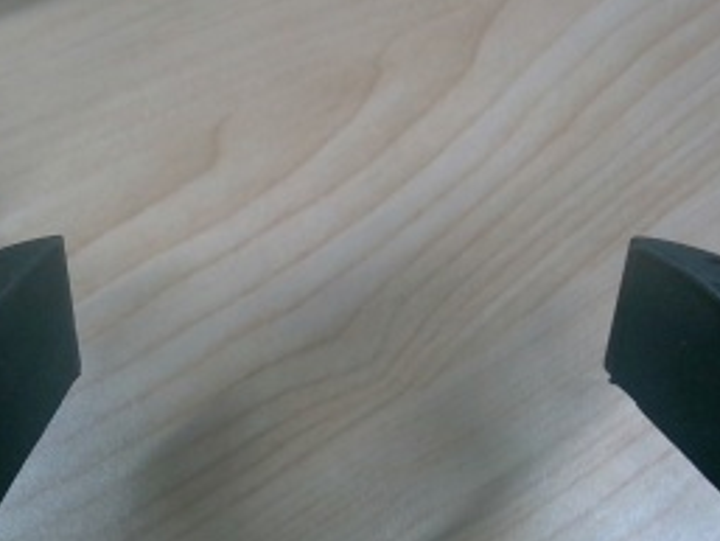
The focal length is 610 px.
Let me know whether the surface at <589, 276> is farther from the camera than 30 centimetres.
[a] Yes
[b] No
[b] No
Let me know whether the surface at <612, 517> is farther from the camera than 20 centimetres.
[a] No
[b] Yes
[a] No
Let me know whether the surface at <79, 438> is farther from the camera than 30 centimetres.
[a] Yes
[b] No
[b] No
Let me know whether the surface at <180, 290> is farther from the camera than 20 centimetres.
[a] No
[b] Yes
[a] No
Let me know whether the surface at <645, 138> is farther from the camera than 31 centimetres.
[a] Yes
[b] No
[b] No
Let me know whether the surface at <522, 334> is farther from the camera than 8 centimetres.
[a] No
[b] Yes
[b] Yes
